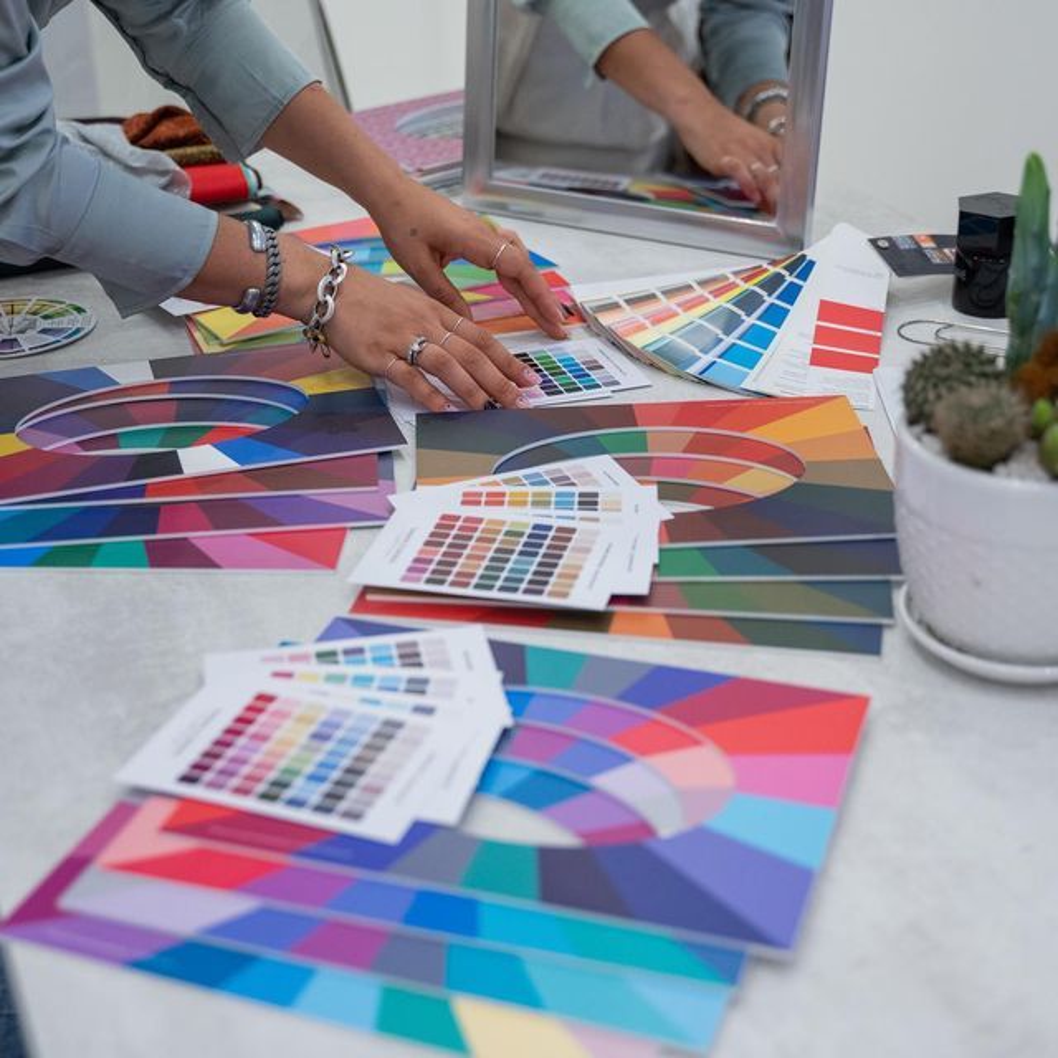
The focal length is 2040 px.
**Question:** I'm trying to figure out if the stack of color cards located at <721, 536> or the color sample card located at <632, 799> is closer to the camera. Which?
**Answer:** The stack of color cards located at <721, 536> and the color sample card located at <632, 799> differ in depth, and the closer of them is the color sample card.

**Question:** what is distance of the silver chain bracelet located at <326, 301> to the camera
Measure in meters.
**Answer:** Measured from the camera, the silver chain bracelet located at <326, 301> is 1.56 meters away.

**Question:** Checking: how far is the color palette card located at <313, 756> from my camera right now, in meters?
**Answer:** The color palette card located at <313, 756> lies at roughly 1.15 meters from the camera.

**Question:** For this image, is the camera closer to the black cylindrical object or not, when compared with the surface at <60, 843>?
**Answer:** No

